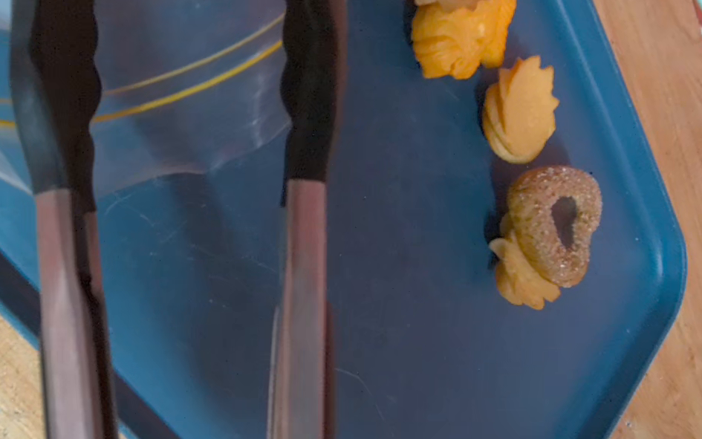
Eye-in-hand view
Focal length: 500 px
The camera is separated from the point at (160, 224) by 157 mm.
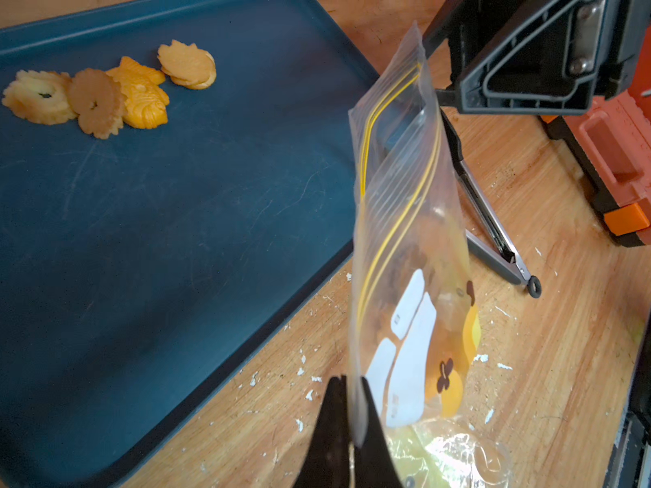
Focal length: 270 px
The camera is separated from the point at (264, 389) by 199 mm.
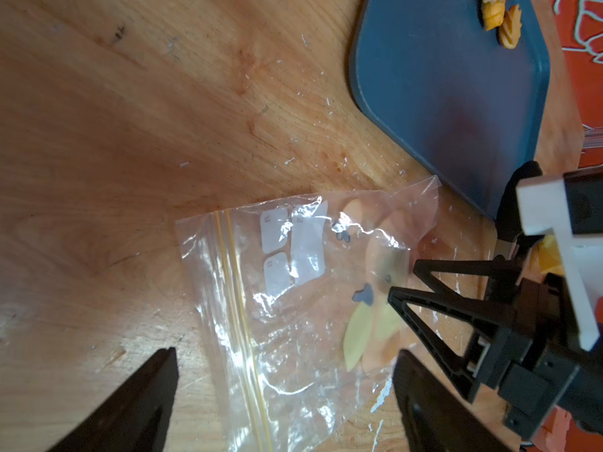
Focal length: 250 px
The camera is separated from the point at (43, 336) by 102 mm.
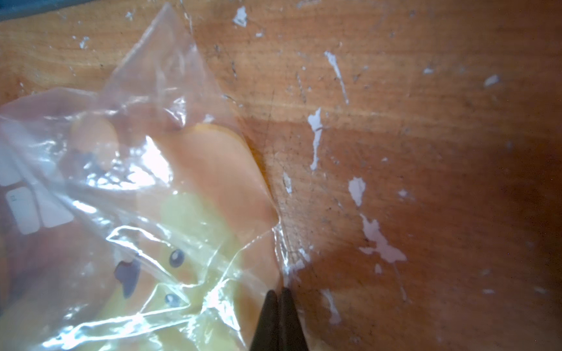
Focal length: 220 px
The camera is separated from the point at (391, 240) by 81 mm.
